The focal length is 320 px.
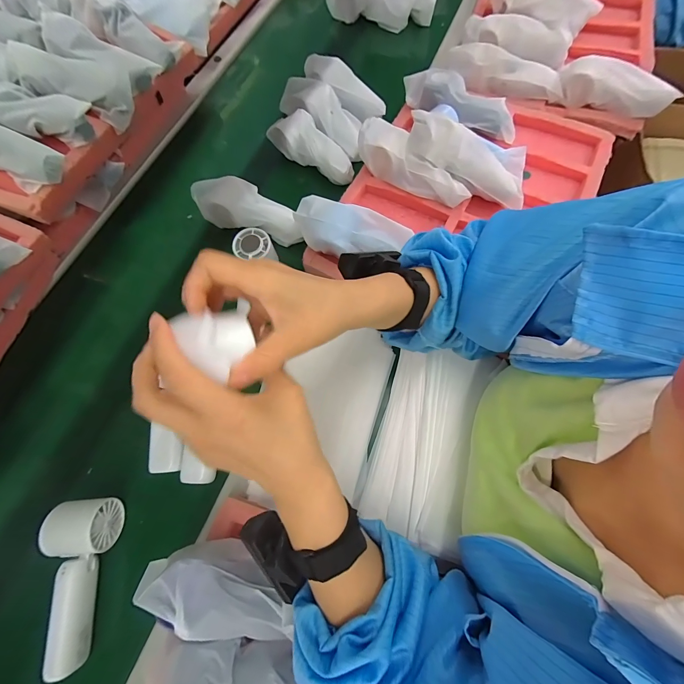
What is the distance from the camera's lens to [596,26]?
0.614 meters

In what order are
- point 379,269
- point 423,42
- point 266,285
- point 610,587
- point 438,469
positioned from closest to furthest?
point 610,587 → point 266,285 → point 379,269 → point 438,469 → point 423,42

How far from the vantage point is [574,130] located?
1.710 ft

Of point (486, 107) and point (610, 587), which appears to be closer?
point (610, 587)

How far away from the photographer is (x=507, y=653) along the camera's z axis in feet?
0.569

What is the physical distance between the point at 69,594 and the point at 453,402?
45.8 centimetres

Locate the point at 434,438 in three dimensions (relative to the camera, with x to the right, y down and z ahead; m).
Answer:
(0.110, 0.115, 0.383)

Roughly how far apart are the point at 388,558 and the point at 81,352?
1.952 ft

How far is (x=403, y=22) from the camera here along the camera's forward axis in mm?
685

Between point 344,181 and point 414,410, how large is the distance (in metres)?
0.386

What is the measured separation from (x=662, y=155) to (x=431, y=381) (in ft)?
3.459

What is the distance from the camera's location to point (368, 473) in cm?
38.5

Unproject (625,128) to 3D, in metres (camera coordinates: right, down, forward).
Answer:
(0.472, -0.354, 0.536)

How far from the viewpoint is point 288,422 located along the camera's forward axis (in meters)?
0.233

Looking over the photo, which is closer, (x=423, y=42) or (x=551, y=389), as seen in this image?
(x=551, y=389)

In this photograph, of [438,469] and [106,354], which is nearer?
[438,469]

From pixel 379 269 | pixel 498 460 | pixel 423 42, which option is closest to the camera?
pixel 498 460

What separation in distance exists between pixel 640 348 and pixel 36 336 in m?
0.718

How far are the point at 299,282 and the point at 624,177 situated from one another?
975 millimetres

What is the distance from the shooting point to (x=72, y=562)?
1.127 ft

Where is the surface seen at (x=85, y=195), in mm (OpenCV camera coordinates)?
(-412, -235, 517)

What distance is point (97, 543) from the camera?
0.346 meters

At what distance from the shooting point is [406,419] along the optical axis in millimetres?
399
